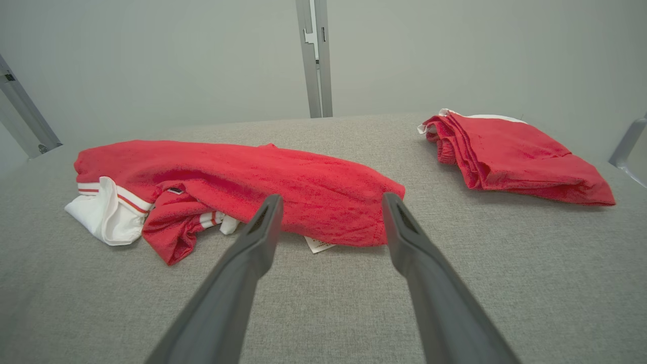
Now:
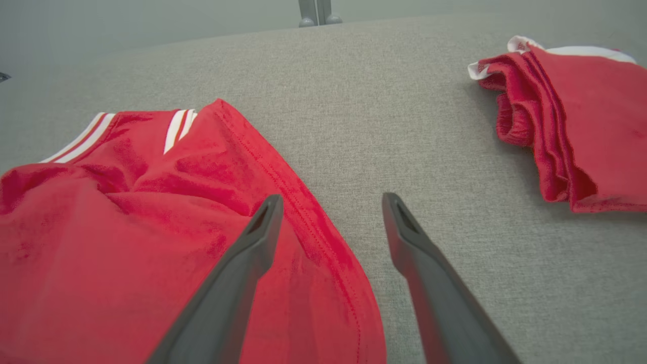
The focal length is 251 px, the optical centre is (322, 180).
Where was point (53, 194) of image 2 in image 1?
[145, 176]
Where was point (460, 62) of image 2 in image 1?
[416, 131]
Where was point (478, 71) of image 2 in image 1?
[423, 129]
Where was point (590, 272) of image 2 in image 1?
[509, 231]
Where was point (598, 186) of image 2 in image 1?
[490, 167]
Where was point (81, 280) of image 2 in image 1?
[162, 213]
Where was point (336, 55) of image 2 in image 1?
[335, 128]
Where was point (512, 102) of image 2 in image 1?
[441, 138]
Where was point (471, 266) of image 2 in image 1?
[425, 226]
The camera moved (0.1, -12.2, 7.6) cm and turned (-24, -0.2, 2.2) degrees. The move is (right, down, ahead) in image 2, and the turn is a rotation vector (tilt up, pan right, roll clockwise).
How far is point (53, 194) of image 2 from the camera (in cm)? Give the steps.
In image 1: (145, 176)
Lens distortion: too large to triangulate
Depth by eye ≈ 18.0 cm
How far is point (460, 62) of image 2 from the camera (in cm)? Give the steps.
In image 1: (416, 131)
Lens distortion: small
Corrected for the turn = (416, 131) rotated by (24, 0.2, -2.2) degrees = (432, -1)
Disparity in y = -1 - 62 = -63 px
Pixels from centre = -1 - 180 = -181 px
Depth = (focal length * move down - pixels from centre * move ahead) / disparity = (251 * (-12.2) - (-181) * 7.6) / (-63) = (-3062.2 - (-1375.6)) / (-63) = -1686.6 / (-63) = 26.8 cm
